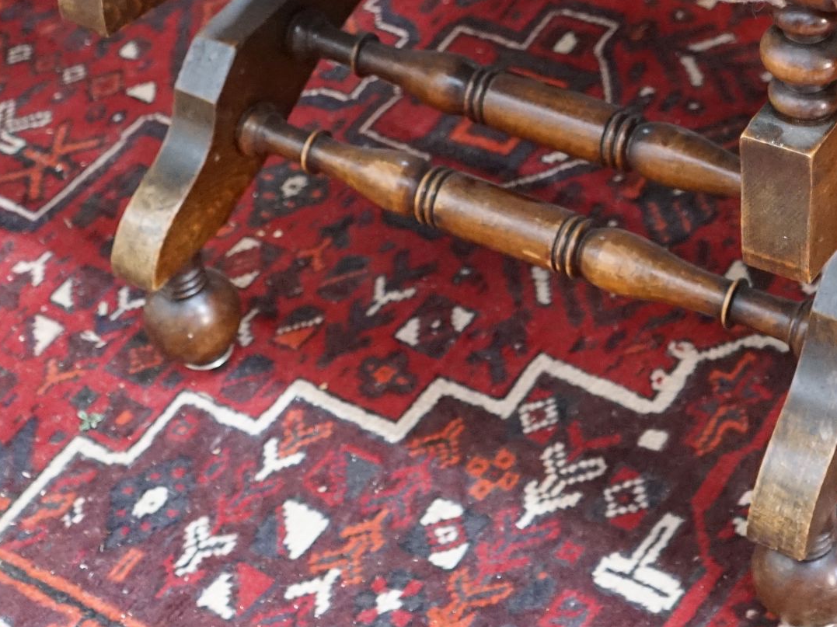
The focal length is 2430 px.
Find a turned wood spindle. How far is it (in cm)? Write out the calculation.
Pixel: (525, 228)
Endpoints: (241, 125), (805, 325)
Apparent size = √((805 − 241)² + (325 − 125)²) = 598 px
Actual size ≈ 35.3 cm
Depth = focal length × actual size ÷ apparent size = 2430 × 35.3 ÷ 598 = 143.4 cm
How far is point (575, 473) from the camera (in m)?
1.474
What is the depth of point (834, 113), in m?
1.202
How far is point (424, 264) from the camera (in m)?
1.630
